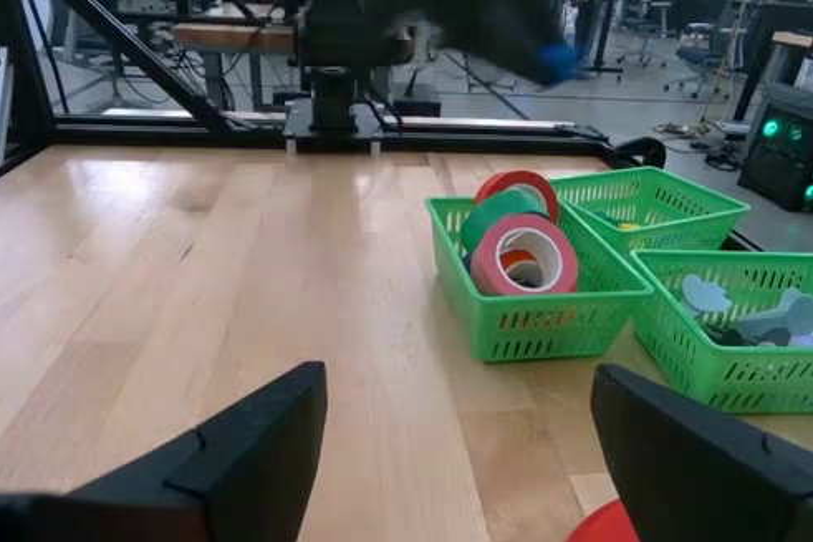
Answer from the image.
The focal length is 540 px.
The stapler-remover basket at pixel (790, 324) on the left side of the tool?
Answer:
Nope
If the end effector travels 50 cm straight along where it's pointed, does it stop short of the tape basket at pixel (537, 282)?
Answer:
Nope
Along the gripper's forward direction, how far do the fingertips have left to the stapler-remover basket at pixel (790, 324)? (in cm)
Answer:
21.8
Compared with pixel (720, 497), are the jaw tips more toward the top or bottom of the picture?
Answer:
Top
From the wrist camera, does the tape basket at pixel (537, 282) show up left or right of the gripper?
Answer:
right
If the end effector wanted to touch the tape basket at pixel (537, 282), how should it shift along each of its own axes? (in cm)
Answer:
6.7 to the right, 5.6 down and 23.3 forward
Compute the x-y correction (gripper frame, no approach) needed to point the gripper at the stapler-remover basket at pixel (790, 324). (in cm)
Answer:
22.9 to the right and 7.9 down
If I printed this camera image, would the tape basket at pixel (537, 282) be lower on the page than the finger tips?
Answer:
Nope
